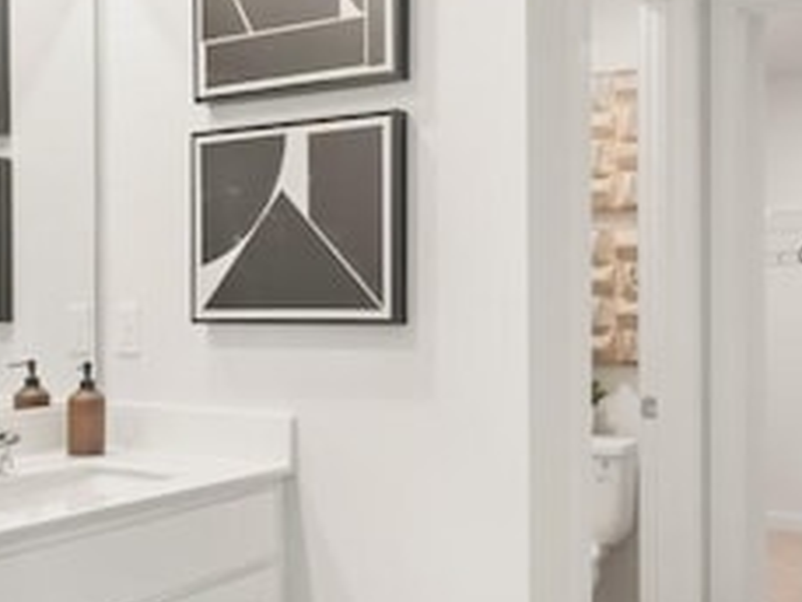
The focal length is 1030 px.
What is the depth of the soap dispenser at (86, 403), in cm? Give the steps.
Edge pixels: (86, 360), (86, 457)
True span: about 21.9 cm
Span in pixels = 457 - 360 = 97 px
Distance = focal length * true span / span in pixels = 1030 * 21.9 / 97 = 232.5 cm
